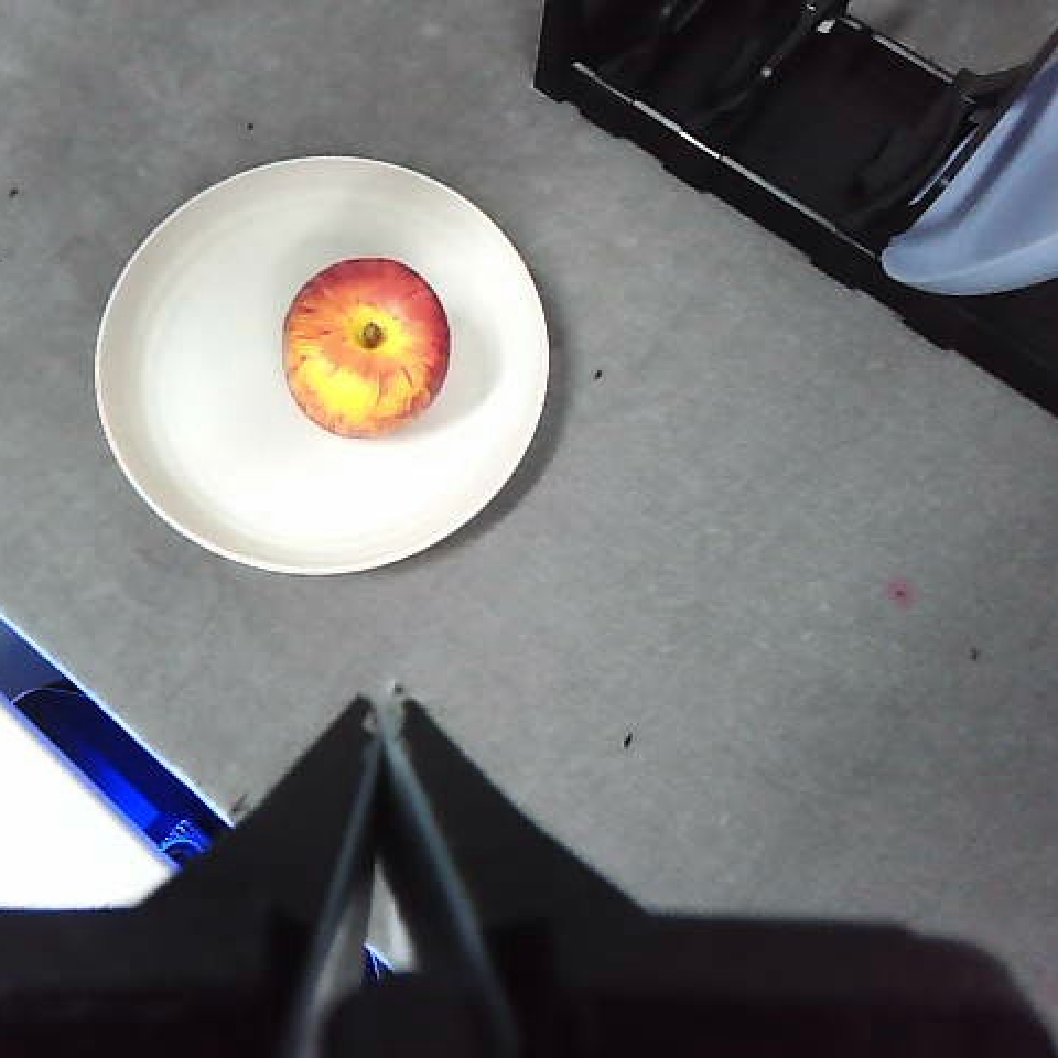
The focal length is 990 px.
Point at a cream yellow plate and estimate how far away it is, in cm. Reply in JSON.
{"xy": [199, 439], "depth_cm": 45.2}
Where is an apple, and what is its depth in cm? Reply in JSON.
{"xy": [366, 347], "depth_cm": 39.7}
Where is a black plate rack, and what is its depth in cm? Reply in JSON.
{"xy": [774, 113], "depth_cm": 48.1}
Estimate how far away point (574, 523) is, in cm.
43.9
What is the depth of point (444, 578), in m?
0.435
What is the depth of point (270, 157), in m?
0.496
